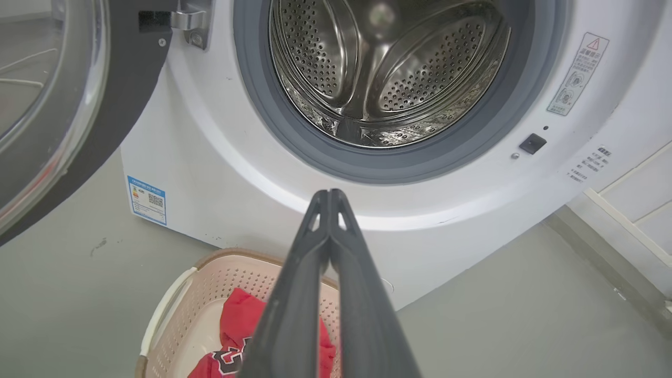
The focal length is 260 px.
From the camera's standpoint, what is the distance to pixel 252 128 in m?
0.364

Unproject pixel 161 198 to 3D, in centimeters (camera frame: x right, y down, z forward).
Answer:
(-30.7, 3.1, 46.1)

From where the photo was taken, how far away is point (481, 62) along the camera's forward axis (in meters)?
0.617

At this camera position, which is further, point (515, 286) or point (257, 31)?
point (515, 286)

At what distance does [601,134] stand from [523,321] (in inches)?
30.40

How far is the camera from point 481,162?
1.124 feet

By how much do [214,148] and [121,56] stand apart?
16.3 cm

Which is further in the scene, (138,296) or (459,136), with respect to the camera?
(138,296)

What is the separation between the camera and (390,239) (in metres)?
0.436

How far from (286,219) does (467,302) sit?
0.641 metres

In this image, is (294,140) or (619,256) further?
(619,256)

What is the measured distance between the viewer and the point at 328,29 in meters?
0.618

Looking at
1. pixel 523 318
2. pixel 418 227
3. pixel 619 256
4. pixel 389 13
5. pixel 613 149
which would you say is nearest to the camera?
pixel 613 149

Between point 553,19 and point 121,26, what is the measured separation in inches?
15.12

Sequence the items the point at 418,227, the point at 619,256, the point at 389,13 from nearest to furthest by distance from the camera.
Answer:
the point at 418,227 < the point at 389,13 < the point at 619,256

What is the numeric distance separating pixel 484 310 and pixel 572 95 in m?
0.708

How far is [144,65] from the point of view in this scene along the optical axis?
0.802 feet

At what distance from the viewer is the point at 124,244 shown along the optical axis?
48.9 cm

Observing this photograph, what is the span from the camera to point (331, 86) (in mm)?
703

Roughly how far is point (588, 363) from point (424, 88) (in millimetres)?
1014

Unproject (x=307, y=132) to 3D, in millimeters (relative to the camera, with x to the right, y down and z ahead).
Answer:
(-38, -74, 389)

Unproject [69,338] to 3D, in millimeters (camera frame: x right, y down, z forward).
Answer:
(-397, 238, 367)

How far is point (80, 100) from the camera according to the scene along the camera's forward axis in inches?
5.94
